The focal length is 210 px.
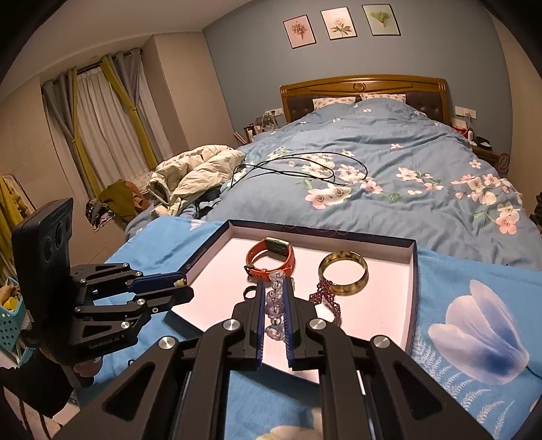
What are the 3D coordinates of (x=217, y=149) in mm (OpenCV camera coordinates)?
(-286, -446, 1000)

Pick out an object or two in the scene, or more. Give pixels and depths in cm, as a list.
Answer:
- bed (389, 162): 72.2 cm
- carved wooden headboard (362, 86): 149.4 cm
- cream puffer coat (196, 172): 85.3 cm

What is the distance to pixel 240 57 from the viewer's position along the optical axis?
1.91 metres

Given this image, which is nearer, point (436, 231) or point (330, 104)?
point (436, 231)

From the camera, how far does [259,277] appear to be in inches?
10.41

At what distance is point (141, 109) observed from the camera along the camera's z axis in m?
1.87

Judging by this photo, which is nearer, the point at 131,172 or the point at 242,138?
the point at 131,172

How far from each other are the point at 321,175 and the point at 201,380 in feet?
2.19

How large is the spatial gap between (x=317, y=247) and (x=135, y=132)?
9.047 feet

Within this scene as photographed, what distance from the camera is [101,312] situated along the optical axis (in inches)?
4.23

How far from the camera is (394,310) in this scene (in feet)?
0.60

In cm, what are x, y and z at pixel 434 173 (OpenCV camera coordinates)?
(62.2, -23.6, 59.3)

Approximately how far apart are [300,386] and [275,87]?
2.68m

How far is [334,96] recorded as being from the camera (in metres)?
1.69

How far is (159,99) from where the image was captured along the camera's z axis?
191.3 cm

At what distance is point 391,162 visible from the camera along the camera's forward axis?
71.9 centimetres

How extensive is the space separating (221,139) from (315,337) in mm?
2985

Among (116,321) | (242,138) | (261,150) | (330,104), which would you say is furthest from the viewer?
(242,138)
